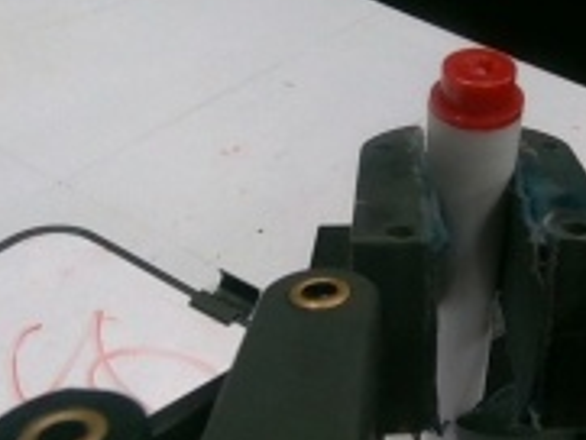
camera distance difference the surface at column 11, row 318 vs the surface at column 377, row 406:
17.0 centimeters
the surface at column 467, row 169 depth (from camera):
9.2 centimeters
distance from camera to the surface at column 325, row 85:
38.8 centimeters
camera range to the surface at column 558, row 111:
40.1 centimeters
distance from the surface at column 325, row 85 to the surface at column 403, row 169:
29.8 centimeters
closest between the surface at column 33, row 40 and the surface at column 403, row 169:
the surface at column 403, row 169
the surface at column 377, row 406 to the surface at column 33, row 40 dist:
36.1 centimeters
